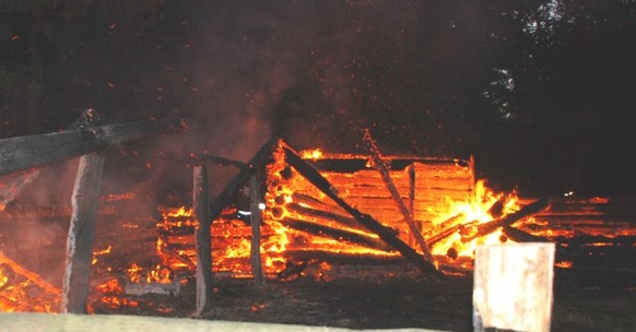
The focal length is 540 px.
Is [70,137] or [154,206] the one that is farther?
[154,206]

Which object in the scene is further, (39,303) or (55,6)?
(55,6)

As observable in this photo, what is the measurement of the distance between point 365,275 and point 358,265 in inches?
12.4

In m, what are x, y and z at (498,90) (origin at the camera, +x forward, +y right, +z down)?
(21.89, 6.83, -2.87)

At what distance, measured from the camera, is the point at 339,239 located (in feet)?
33.8

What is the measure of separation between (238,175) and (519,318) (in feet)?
22.1

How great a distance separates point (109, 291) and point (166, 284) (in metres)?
0.89

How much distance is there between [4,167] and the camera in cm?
366

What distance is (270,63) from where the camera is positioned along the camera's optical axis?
14812 millimetres

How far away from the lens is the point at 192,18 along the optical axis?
1452cm

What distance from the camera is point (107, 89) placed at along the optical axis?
1260 cm

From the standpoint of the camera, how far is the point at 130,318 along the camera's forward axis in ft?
7.40

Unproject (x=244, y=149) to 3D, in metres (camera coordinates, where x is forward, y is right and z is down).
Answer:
(13.59, -1.87, -0.42)

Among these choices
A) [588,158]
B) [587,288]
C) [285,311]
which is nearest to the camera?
[285,311]

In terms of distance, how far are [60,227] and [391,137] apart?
9.40 m

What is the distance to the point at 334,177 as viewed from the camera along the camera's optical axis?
39.8ft

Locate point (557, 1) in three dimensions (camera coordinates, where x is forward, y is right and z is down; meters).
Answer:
(22.55, 9.16, -6.30)

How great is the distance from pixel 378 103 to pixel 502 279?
14.1 meters

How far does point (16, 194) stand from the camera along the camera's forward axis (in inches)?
221

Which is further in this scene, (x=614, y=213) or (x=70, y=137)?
(x=614, y=213)

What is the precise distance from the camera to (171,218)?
9.52 m

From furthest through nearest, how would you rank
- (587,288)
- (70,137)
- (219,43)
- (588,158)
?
(588,158), (219,43), (587,288), (70,137)

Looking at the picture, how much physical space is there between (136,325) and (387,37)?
16.1m
